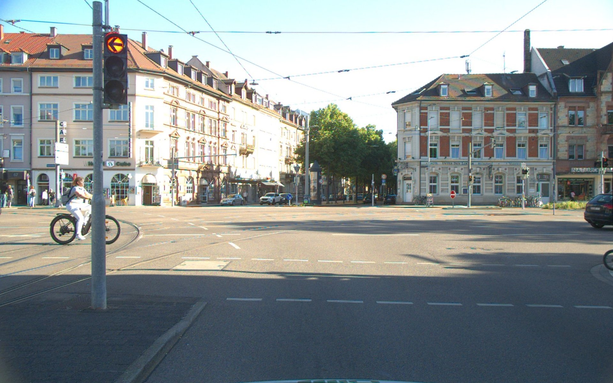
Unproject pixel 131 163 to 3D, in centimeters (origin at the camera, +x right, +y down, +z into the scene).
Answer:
(-1995, -261, 5712)

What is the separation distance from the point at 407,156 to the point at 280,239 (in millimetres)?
46934

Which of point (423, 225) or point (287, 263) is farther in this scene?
point (423, 225)

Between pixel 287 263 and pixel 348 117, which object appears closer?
pixel 287 263

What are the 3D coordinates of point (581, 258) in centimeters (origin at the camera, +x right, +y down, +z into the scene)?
(625, 154, 1193)

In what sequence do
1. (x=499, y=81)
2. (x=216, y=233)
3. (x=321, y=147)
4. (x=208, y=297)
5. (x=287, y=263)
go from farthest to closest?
(x=321, y=147) → (x=499, y=81) → (x=216, y=233) → (x=287, y=263) → (x=208, y=297)

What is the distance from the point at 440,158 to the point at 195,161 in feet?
101

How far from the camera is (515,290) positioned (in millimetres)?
8013

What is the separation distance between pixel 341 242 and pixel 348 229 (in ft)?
13.8

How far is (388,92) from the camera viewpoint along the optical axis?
73.9 feet

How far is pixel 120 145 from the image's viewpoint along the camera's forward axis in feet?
188

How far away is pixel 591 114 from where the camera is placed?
191ft

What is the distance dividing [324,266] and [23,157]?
57.0m

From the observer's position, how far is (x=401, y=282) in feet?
27.7

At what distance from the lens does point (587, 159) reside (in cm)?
5825

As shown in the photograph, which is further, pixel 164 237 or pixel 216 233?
pixel 216 233

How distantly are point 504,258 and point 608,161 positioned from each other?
5348 centimetres

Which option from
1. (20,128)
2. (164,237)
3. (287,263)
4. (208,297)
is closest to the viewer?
(208,297)

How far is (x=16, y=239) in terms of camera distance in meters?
14.7

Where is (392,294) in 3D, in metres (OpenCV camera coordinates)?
(1.19, 1.48, 7.53)

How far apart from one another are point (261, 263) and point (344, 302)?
11.6 feet

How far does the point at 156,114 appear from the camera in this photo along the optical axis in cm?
5834

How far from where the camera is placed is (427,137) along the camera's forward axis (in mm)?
57874
